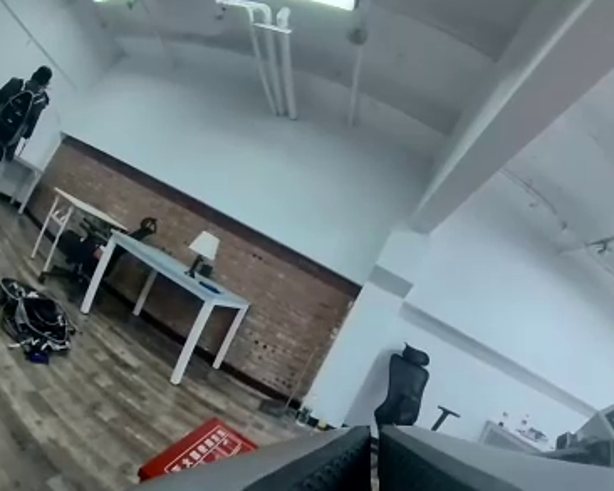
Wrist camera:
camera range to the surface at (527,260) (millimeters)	2250
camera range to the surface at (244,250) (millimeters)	2756
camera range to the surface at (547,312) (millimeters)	2024
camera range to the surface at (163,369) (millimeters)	1824
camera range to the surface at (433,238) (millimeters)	2328
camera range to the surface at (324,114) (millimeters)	3048
